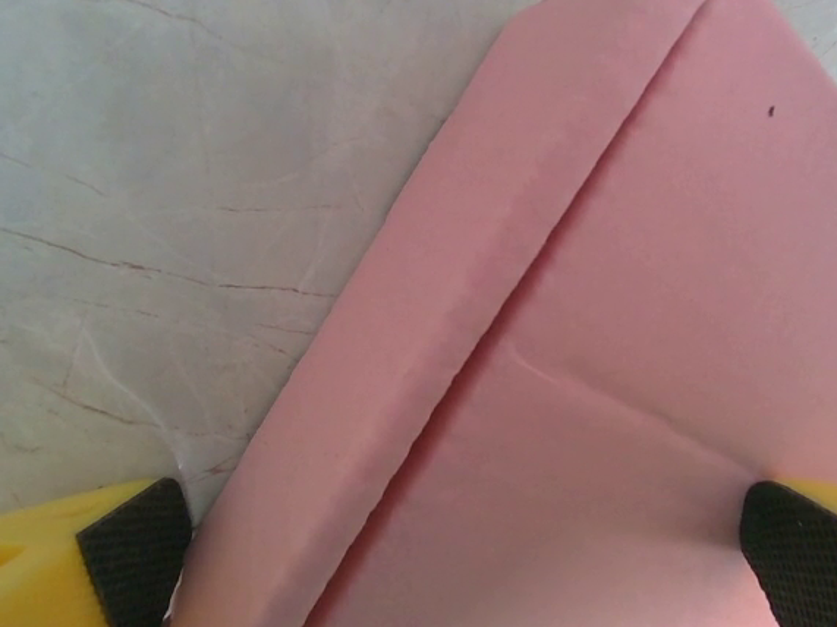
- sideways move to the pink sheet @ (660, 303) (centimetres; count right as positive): +2.5
